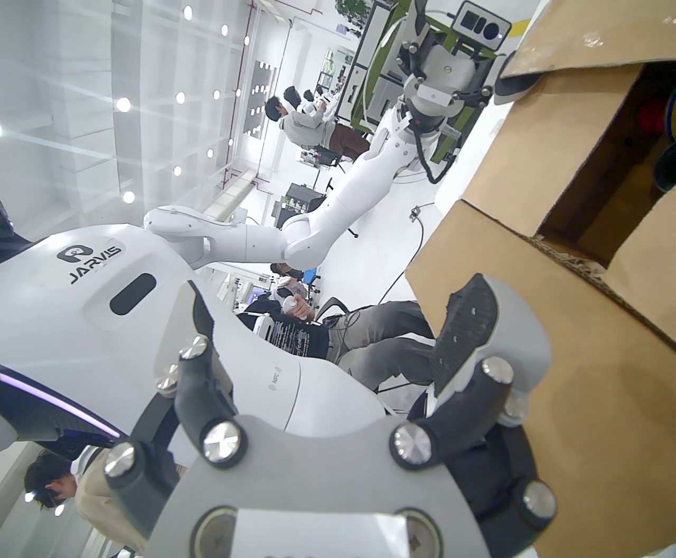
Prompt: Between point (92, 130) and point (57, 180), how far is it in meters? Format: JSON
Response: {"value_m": 0.88}

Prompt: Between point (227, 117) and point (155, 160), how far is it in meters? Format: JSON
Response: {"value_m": 2.14}

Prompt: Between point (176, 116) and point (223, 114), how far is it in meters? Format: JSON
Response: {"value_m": 1.31}

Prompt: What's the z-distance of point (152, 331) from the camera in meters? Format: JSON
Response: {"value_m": 0.30}

